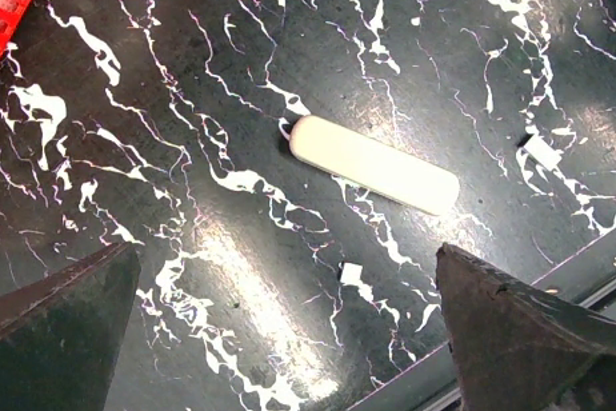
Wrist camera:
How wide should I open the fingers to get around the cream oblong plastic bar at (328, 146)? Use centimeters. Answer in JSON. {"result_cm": 2.7}
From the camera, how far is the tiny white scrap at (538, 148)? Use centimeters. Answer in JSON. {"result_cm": 35.4}
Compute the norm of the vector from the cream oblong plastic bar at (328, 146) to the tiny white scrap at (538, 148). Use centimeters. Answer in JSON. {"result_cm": 15.4}
